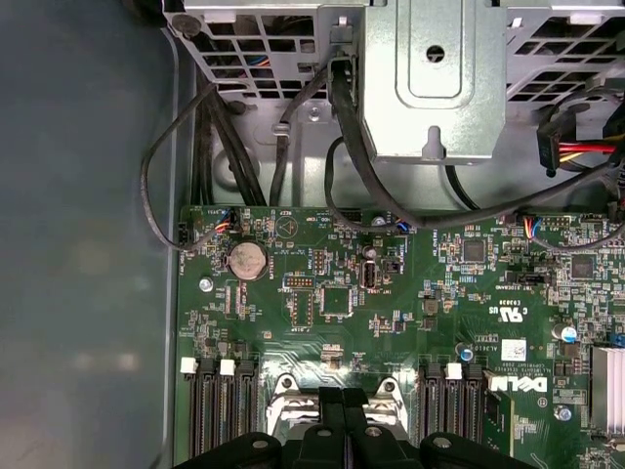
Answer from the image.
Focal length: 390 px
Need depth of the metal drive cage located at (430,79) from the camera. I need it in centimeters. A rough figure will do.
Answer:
I'd say 13 centimeters.
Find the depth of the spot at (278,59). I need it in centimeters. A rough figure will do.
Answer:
About 17 centimeters from the camera.
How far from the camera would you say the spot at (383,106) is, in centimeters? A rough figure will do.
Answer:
It's 13 centimeters away.
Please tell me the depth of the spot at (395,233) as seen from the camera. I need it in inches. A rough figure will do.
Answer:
Somewhere near 8 inches.
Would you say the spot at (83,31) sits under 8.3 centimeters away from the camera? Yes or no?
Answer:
no
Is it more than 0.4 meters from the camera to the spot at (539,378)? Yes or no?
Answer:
no
